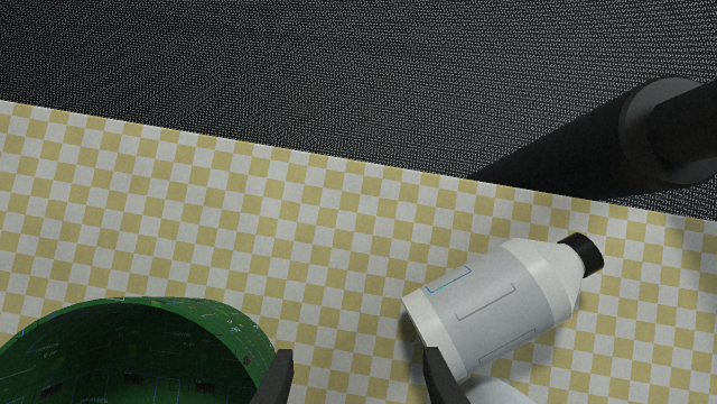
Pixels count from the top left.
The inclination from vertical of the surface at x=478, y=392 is 5°.
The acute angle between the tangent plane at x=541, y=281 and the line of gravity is 77°.
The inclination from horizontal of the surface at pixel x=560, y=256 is 46°.
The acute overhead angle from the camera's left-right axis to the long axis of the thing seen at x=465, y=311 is 28°.
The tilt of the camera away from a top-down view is 5°.
